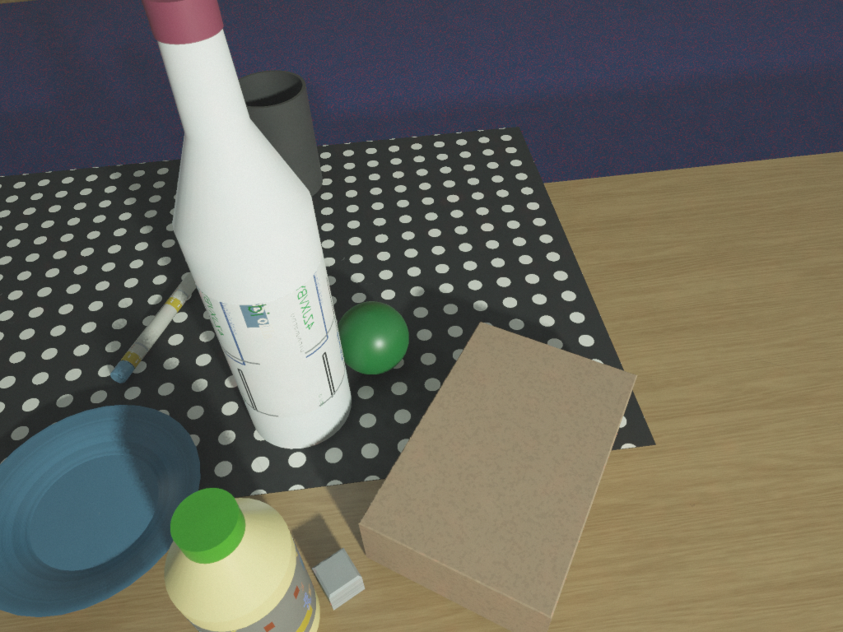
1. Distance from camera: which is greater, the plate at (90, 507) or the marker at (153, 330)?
The marker
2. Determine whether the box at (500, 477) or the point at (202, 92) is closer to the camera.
The point at (202, 92)
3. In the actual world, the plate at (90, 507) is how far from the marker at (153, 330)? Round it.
0.15 m
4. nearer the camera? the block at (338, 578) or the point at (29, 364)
The block at (338, 578)
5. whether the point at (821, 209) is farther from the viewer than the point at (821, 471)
Yep
